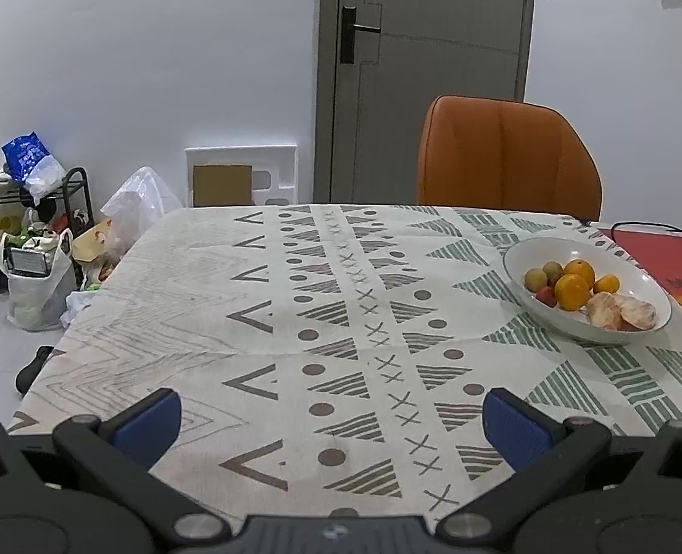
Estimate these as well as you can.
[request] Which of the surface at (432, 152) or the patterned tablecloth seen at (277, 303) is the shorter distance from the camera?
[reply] The patterned tablecloth seen at (277, 303) is nearer.
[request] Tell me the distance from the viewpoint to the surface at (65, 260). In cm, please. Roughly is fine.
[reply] 152 centimetres, roughly.
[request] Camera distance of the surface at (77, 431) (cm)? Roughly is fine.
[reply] The camera is 8 centimetres from the surface at (77, 431).
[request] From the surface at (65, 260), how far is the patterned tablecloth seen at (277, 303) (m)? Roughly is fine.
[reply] Approximately 1.46 metres.
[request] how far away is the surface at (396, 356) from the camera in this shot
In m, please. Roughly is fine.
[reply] Roughly 0.39 metres from the viewpoint.
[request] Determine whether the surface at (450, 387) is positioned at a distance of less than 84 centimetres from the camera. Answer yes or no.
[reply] yes
